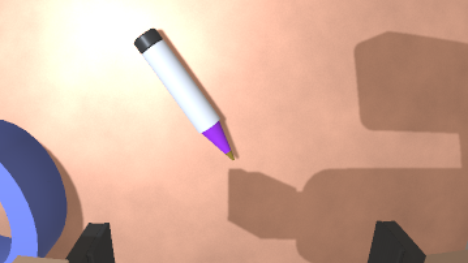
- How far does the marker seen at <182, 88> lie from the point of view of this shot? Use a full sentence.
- From the viewpoint of this photo, the marker seen at <182, 88> is 19.9 cm away.
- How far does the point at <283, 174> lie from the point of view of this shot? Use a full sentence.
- From the viewpoint of this photo, the point at <283, 174> is 22.8 cm away.
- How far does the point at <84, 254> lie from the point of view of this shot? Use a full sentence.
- From the viewpoint of this photo, the point at <84, 254> is 8.7 cm away.
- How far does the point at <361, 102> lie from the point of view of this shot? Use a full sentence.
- From the viewpoint of this photo, the point at <361, 102> is 22.0 cm away.
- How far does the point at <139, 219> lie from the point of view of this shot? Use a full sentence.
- From the viewpoint of this photo, the point at <139, 219> is 23.2 cm away.
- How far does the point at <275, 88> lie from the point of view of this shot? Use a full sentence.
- From the viewpoint of this photo, the point at <275, 88> is 21.6 cm away.
